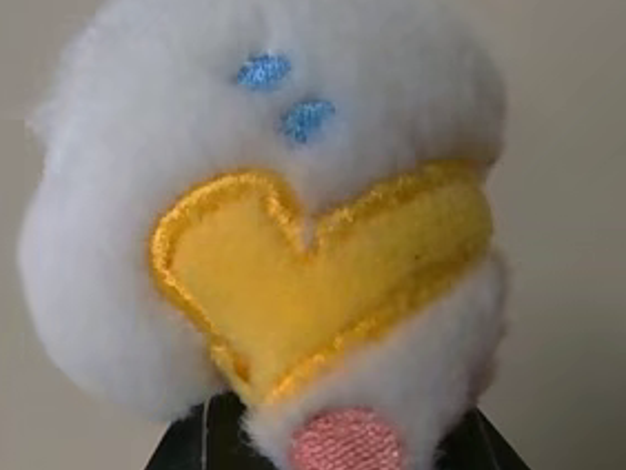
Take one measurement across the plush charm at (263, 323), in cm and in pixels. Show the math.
Physical size: about 4.2 cm
Edge pixels: (27, 293), (494, 353)
Size in the image = sqrt((494 - 27)^2 + (353 - 293)^2) = 471 px
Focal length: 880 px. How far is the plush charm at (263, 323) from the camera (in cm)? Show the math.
Distance = focal length * physical size / size in the image = 880 * 4.2 / 471 = 7.8 cm
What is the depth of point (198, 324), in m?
0.07
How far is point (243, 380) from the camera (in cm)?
7.4
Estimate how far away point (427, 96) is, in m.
0.07
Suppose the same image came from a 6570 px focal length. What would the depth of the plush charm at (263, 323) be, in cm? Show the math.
Distance = focal length * physical size / size in the image = 6570 * 4.2 / 471 = 58.6 cm
